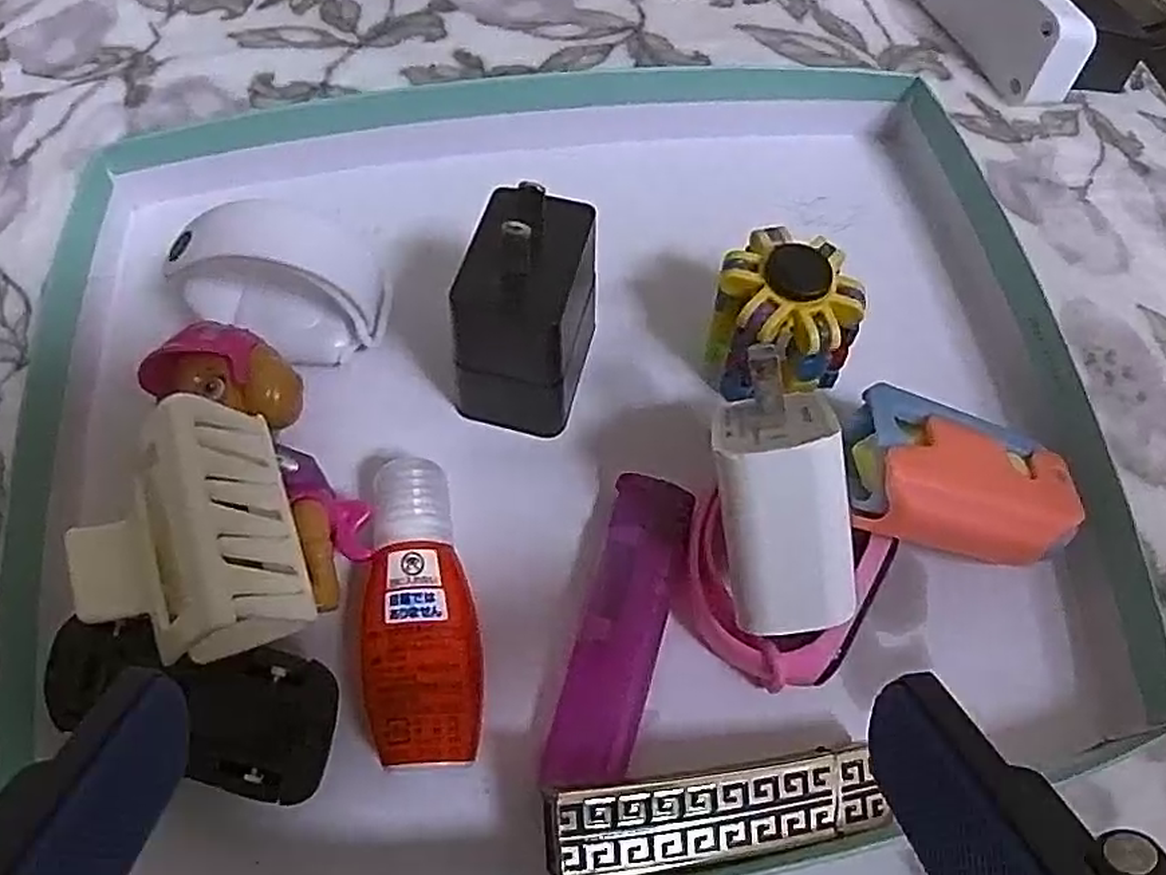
Which would a vertical shutter slit moving right-to-left across the frame expose first, the puppy toy or the patterned metal bar? The patterned metal bar
If the black adapter and the puppy toy were accidentally swapped, on which side of the puppy toy would the black adapter then be, left or right? Left
In the camera image, is it false that the patterned metal bar isn't on the black adapter's right? Yes
From the camera's view, to catch the red bottle @ (413,643) before it topples sideways into the purple lighter, put the support on its right or left side? Right
